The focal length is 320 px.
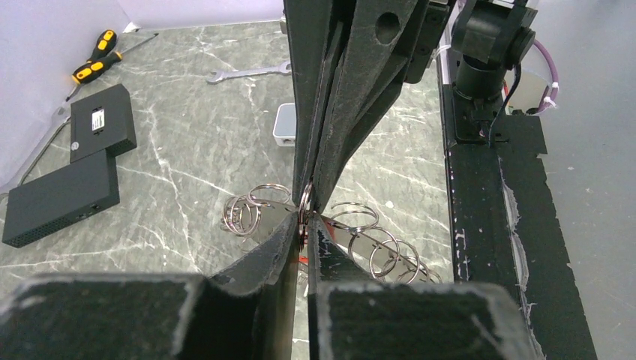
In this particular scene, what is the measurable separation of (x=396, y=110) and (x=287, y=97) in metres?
0.18

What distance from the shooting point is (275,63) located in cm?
60.8

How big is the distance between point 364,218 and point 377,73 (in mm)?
317

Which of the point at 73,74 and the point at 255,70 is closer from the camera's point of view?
the point at 255,70

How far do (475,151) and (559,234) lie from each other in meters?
0.14

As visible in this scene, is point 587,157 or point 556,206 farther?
point 587,157

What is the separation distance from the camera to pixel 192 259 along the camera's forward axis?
424mm

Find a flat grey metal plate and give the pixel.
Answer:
(364, 241)

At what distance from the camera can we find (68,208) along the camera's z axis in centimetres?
46.9

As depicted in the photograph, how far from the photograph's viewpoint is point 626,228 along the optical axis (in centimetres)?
35.6

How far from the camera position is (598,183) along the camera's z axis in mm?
387

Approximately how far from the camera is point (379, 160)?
458 mm

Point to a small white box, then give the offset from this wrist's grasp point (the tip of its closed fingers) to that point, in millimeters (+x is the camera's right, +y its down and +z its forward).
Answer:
[285,123], offset (-43, -107, 346)

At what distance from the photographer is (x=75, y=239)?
18.48 inches

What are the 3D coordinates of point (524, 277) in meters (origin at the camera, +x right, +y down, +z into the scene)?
(0.224, 0.103, 0.346)

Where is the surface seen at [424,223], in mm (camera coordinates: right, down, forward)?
(133, 52, 400)

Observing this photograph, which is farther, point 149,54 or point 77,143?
point 149,54

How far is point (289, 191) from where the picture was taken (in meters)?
0.45

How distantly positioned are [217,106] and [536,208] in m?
0.51
